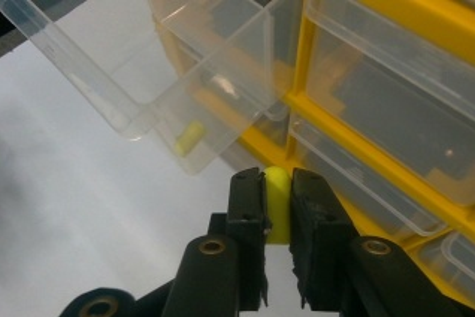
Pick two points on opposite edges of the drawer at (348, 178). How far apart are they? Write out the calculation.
Actual span ~ 11.5 cm
Edge pixels: (296, 139), (424, 235)
Span in the image = sqrt((424 - 296)**2 + (235 - 139)**2) = 160 px
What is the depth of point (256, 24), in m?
0.13
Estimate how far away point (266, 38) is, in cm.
14.6
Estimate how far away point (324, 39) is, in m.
0.16
